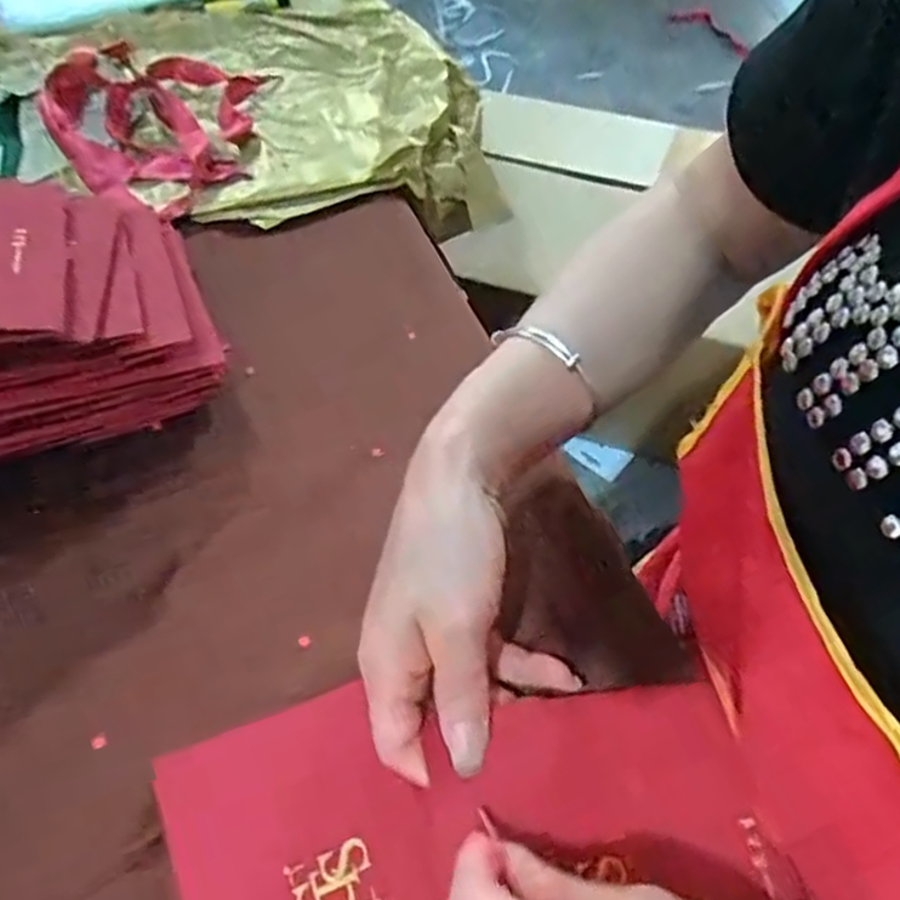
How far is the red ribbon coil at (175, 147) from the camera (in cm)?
57.9
